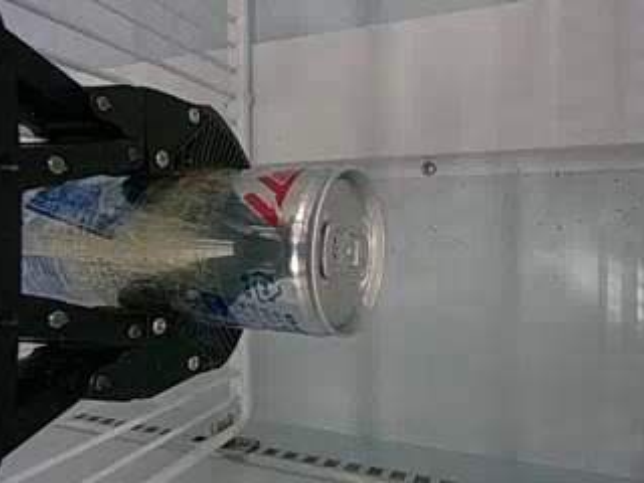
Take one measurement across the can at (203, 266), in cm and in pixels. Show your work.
Real span: about 4.6 cm
Endpoints: (203, 172), (203, 323)
Span in pixels = 323 - 172 = 151 px
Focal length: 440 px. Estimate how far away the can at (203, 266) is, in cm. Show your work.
Depth = focal length * real span / span in pixels = 440 * 4.6 / 151 = 13.4 cm
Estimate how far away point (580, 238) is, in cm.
25.2
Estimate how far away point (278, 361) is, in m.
0.312
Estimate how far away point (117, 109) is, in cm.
11.7
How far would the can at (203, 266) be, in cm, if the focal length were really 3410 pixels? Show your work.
Depth = focal length * real span / span in pixels = 3410 * 4.6 / 151 = 103.9 cm
